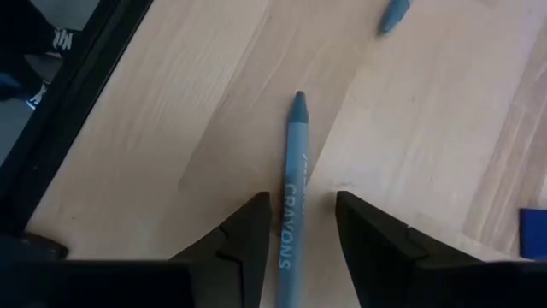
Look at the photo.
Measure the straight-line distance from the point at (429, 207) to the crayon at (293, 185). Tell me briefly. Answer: Estimated: 55 mm.
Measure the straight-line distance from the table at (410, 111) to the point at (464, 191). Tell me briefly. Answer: Estimated: 38 mm.
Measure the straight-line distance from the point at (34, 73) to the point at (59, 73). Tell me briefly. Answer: Estimated: 8 mm.
